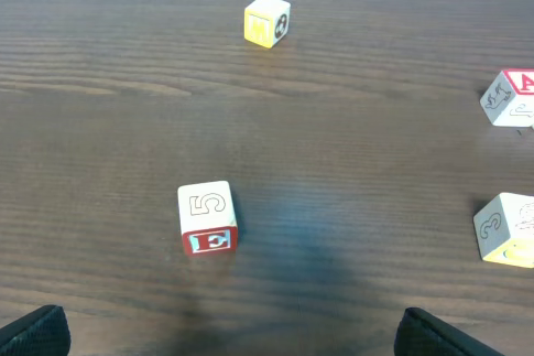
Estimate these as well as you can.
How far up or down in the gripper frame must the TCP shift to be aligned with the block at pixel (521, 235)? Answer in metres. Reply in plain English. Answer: The up/down move of the end effector in its own frame that lines it up with the block at pixel (521, 235) is 0.029 meters down.
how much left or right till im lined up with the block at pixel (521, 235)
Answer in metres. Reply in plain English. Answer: That's 0.157 meters to the right.
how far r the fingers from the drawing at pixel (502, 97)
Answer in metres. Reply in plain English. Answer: My estimate: 0.289 meters.
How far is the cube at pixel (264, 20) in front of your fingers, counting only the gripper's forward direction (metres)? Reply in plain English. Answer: About 0.277 meters along the axis.
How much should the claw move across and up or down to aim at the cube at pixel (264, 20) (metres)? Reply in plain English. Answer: Go 0.031 meters to the right and 0.075 meters up.
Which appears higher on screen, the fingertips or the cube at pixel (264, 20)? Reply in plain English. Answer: In the photo, the cube at pixel (264, 20) appears higher than the fingertips.
